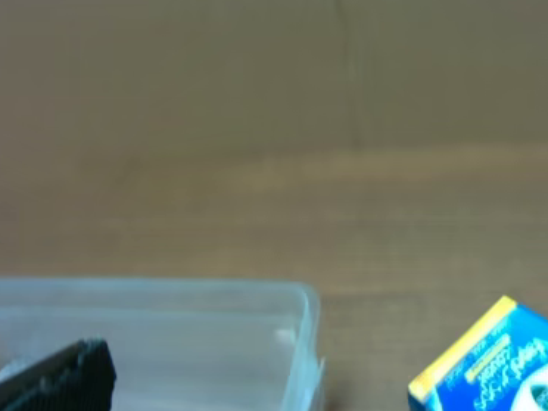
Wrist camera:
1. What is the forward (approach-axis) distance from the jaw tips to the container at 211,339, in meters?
About 0.218 meters along the axis.
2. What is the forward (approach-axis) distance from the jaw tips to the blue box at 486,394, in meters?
About 0.155 meters along the axis.
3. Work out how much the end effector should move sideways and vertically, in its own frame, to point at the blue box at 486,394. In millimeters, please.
The in-plane displacement from the gripper axis to the blue box at 486,394 amounts to 99 millimeters to the right and 177 millimeters down.
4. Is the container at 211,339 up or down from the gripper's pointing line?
In the tool frame, the vertical direction toward the container at 211,339 is down.
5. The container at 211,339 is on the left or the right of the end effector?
Left, no doubt.
